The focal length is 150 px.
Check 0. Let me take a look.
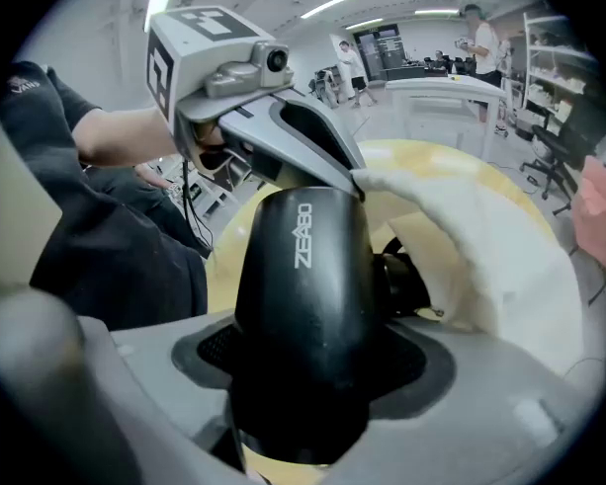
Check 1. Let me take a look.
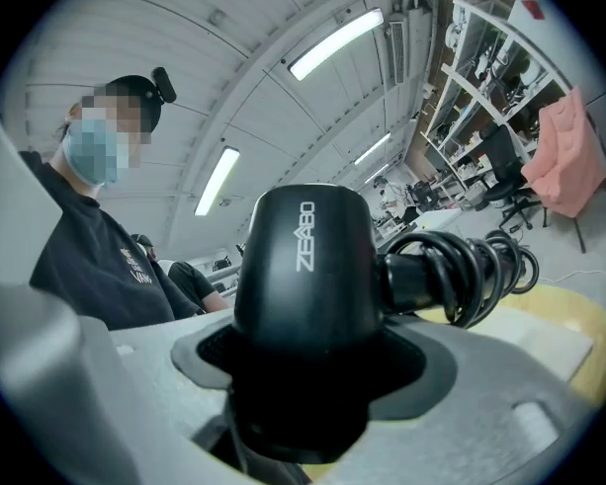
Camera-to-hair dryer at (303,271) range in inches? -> 3 inches.
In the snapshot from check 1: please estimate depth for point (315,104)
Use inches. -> 73 inches.
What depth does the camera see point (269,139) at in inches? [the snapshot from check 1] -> 83 inches.
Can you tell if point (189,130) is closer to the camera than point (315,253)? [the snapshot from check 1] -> No.
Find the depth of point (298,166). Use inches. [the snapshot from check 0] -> 3 inches.
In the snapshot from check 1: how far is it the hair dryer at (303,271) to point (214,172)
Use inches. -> 83 inches.
